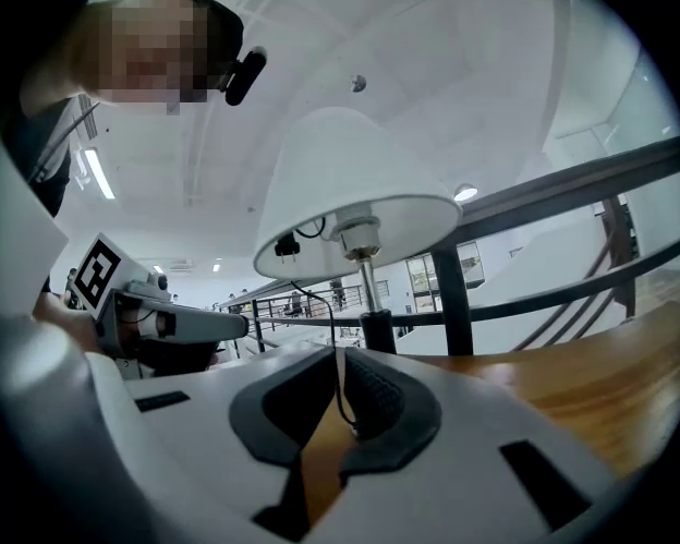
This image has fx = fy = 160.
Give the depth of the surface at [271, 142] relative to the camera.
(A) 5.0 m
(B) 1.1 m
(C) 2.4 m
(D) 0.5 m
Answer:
(C)
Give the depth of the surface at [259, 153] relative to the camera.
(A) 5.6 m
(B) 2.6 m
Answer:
(B)
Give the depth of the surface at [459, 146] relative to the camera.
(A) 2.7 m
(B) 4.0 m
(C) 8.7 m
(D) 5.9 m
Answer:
(A)
